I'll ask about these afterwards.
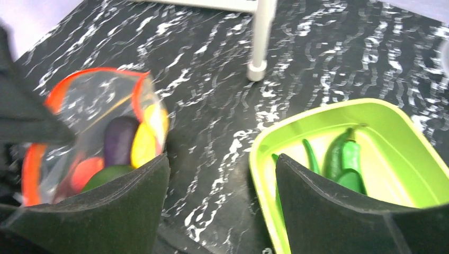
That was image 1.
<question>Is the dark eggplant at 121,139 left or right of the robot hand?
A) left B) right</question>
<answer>A</answer>
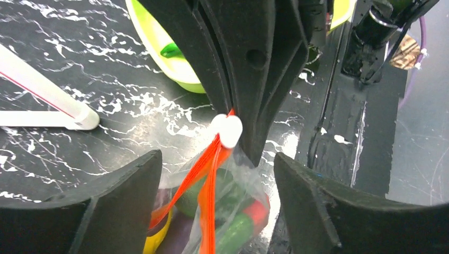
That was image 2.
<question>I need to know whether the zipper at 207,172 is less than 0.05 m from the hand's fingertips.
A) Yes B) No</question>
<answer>A</answer>
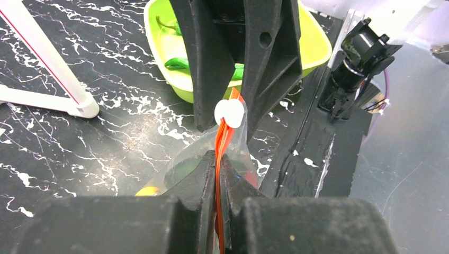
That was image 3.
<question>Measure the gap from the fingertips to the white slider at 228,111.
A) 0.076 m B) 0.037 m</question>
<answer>B</answer>
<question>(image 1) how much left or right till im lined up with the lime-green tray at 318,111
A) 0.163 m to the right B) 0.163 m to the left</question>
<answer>A</answer>
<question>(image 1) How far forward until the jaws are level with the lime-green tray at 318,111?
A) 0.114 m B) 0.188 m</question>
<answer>B</answer>
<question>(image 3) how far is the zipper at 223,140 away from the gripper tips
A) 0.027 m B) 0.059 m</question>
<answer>A</answer>
